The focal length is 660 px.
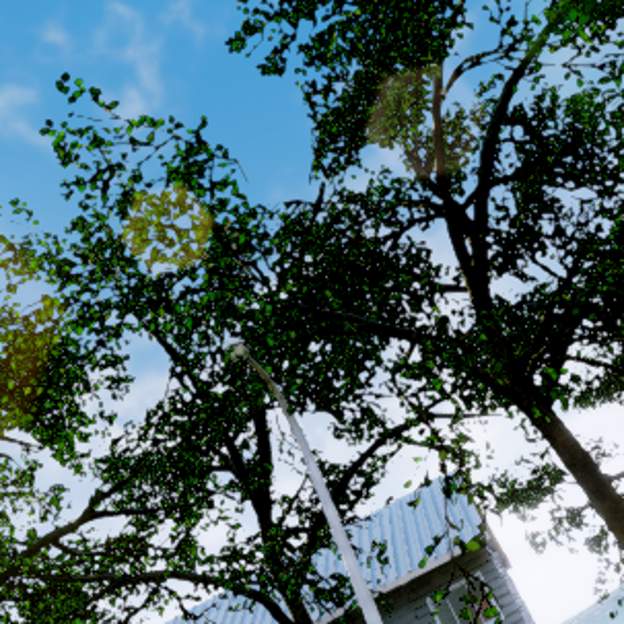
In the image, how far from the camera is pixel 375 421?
17453 millimetres

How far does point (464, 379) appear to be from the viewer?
1766cm

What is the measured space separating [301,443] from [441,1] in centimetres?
805

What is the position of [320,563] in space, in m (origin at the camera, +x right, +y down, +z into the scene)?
(0.18, 9.44, 28.58)

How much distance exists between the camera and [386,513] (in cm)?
2953

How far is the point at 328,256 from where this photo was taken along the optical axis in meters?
13.1

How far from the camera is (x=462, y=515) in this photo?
84.0 feet

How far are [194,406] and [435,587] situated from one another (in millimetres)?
14262

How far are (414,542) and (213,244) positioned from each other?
19.7 metres

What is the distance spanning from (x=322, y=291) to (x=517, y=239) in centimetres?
499

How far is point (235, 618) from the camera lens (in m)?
28.0

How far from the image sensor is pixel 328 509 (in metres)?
12.2

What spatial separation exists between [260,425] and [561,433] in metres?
8.67

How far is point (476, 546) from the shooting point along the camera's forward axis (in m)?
6.41

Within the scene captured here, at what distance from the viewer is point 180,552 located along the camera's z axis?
50.8 ft

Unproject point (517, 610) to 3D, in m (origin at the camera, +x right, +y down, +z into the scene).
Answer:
(6.31, 8.89, 23.26)

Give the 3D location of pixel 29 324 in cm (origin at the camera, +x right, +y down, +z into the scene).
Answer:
(-539, 12, 1252)
